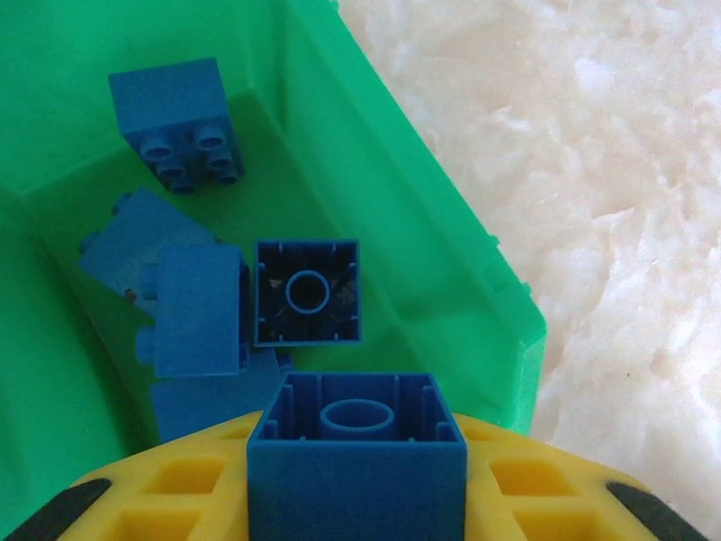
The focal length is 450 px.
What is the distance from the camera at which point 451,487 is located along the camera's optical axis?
6.4cm

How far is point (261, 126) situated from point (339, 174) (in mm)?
56

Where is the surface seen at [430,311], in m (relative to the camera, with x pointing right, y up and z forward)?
(0.025, -0.012, 0.141)

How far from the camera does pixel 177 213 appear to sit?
5.53 inches

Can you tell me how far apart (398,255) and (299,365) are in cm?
6.1

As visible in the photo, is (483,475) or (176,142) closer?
(483,475)

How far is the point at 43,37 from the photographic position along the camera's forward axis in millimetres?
114

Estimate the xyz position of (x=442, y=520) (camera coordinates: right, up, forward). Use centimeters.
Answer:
(1.3, -3.6, 6.4)

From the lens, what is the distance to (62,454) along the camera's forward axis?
0.100 meters

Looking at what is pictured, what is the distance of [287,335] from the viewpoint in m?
0.133

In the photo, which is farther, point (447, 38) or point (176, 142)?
point (447, 38)

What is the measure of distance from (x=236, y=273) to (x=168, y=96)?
0.203 feet

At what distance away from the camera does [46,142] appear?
148 millimetres

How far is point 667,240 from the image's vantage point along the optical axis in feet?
0.662

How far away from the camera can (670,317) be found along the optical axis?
7.72 inches

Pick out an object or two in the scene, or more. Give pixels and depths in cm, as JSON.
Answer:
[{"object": "bare bench", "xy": [608, 169], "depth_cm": 20.4}]

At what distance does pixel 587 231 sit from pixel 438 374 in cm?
9.7

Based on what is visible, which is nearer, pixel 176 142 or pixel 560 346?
pixel 176 142
